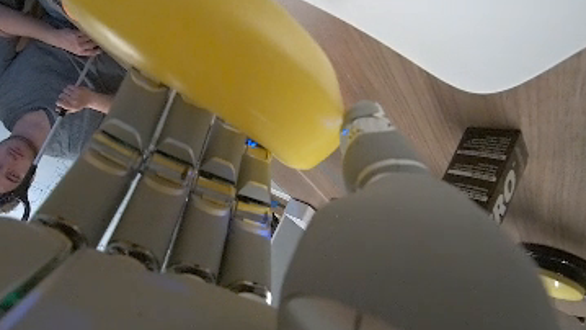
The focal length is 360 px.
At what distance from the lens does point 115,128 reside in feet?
0.338

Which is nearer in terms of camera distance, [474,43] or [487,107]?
[474,43]

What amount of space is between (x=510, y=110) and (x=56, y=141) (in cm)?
151.3

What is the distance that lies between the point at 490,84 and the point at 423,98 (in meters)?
0.090

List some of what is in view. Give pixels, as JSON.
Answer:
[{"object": "banana", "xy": [147, 26]}]

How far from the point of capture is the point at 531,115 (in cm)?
29.4

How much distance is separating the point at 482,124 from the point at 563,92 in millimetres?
71

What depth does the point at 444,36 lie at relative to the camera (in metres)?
0.235

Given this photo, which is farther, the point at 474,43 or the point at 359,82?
the point at 359,82

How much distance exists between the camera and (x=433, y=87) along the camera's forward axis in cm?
31.7

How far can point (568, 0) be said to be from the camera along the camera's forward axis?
0.614ft

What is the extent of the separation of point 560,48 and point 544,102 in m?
0.080

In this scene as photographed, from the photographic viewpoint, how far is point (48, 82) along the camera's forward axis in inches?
50.53

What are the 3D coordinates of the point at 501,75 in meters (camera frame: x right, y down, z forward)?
(0.124, -0.049, 0.238)

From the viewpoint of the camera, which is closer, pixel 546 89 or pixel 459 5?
pixel 459 5

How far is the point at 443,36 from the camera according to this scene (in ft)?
0.772

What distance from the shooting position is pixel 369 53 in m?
0.315

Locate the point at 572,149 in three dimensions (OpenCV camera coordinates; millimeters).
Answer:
(212, -9, 305)
